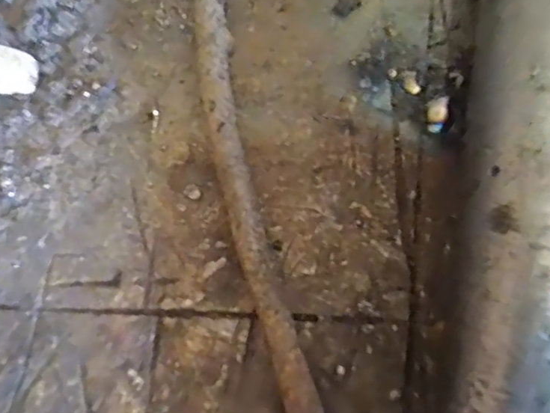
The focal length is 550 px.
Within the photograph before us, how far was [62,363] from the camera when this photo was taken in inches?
3.81

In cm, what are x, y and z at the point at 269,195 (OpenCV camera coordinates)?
(-0.1, -0.2, 10.7)

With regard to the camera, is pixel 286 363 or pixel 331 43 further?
pixel 331 43

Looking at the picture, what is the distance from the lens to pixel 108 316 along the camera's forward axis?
0.328 ft

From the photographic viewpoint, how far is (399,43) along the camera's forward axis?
118 mm

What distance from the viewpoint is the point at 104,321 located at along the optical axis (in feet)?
0.327

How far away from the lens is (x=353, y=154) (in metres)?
0.111

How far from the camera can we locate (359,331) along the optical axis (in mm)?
101

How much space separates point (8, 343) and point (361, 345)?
6.3 centimetres

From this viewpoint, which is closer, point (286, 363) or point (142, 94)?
point (286, 363)

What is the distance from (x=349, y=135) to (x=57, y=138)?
5.9 centimetres

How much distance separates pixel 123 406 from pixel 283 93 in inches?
2.64

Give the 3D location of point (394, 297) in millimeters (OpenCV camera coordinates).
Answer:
(22, 17, 103)

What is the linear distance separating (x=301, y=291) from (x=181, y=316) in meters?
0.022

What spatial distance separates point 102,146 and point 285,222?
0.040 m

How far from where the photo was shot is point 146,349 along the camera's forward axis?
9.9 centimetres

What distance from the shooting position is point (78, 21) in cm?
11.9

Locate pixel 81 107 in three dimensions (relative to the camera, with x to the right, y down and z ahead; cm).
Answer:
(-4.0, -2.0, 11.2)

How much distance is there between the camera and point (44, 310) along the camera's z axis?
100mm
